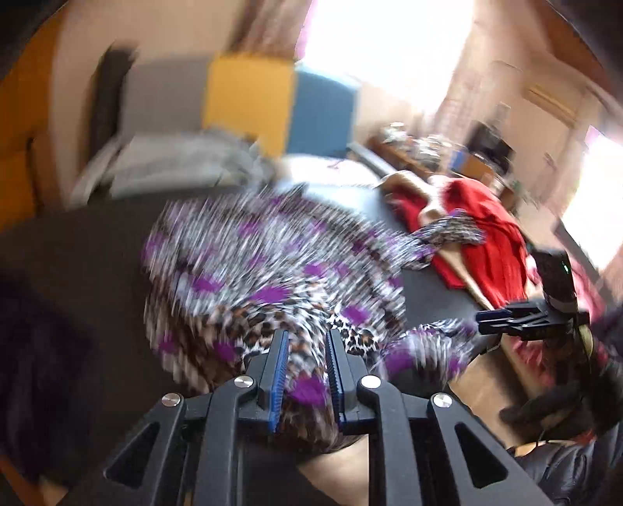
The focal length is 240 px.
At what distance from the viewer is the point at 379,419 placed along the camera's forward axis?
0.181 ft

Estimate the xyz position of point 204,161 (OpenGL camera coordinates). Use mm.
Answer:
(-337, 354, -677)

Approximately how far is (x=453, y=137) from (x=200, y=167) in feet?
6.34

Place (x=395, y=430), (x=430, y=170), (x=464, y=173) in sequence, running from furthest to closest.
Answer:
(x=464, y=173)
(x=430, y=170)
(x=395, y=430)

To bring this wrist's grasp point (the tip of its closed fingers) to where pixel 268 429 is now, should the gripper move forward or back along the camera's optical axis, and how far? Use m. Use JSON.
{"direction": "back", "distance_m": 0.067}

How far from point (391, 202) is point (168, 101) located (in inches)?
36.78

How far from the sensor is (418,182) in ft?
2.08

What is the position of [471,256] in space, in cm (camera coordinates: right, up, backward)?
(41.1, 3.3, -50.1)

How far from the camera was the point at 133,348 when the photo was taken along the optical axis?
0.21m

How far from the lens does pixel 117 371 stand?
0.604 feet

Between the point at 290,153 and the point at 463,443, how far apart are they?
1191 millimetres

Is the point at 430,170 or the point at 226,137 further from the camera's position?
the point at 430,170

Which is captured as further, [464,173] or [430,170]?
[464,173]

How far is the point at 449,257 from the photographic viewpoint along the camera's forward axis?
19.68 inches

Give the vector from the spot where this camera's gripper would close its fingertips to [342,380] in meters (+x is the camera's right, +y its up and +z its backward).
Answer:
(0.012, -0.003, 0.056)

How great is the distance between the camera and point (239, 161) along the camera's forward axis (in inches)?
30.00

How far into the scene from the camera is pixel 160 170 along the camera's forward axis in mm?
597

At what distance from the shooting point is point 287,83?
83.6cm

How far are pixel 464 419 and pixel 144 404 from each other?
0.861 ft

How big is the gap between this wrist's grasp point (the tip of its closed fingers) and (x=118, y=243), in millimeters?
363

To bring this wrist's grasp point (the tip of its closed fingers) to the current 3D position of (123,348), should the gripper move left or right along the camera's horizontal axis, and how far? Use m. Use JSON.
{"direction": "left", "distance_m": 0.210}

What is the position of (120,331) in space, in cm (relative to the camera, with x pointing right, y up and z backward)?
(-22.4, -7.5, -21.6)

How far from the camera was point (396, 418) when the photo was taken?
0.05 meters

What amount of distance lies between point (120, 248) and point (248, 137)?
2.497 ft

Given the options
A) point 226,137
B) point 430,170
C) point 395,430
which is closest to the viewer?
point 395,430

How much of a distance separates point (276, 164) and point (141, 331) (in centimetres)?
87.5

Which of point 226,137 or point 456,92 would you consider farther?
point 456,92
